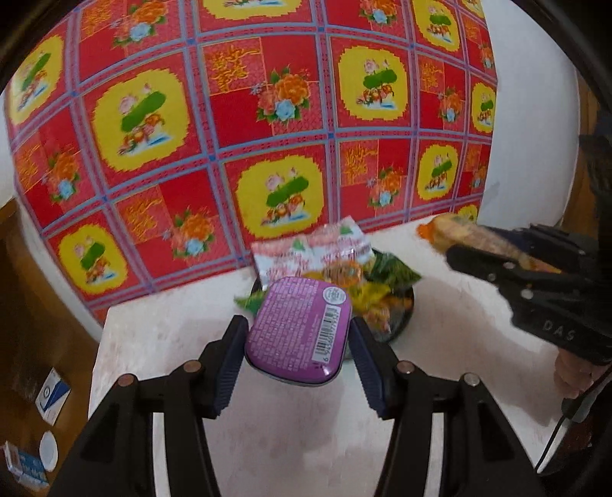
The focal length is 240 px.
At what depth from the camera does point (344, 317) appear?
11.2 cm

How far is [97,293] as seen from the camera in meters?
0.268

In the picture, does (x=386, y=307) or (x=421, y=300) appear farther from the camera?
(x=421, y=300)

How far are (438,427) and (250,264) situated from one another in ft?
1.006

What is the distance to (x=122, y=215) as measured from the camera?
0.230 m

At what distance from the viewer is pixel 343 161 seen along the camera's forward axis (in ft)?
0.947

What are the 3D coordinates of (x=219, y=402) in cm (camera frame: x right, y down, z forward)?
(-2.6, 4.8, 6.6)

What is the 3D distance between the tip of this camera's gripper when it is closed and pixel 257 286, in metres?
0.138

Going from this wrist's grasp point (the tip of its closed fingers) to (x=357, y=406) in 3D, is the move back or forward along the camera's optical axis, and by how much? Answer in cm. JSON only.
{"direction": "forward", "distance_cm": 2.9}

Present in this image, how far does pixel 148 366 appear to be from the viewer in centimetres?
20.0

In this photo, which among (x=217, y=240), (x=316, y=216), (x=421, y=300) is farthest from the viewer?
(x=316, y=216)

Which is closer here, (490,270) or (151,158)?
(490,270)

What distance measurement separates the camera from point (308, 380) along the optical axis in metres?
0.093

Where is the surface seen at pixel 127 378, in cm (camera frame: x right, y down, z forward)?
(-6.2, 4.3, 6.1)

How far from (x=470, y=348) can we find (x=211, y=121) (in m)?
0.362

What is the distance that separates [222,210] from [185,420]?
0.260m

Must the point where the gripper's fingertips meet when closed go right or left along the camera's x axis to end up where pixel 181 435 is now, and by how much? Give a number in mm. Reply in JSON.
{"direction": "left", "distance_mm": 31}

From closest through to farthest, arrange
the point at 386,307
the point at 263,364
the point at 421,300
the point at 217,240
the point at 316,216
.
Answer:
the point at 263,364 → the point at 386,307 → the point at 421,300 → the point at 217,240 → the point at 316,216

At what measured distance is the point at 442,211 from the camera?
1.347 feet

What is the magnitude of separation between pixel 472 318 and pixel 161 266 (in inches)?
15.72

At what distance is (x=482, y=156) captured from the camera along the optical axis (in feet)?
1.164

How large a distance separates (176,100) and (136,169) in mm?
91

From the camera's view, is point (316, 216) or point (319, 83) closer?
point (319, 83)

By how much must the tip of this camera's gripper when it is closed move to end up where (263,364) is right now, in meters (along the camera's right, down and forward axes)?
(-0.015, 0.012, -0.033)

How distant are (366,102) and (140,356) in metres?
0.418

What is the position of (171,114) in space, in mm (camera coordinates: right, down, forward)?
(-134, -157, 188)

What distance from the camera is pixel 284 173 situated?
0.276 meters
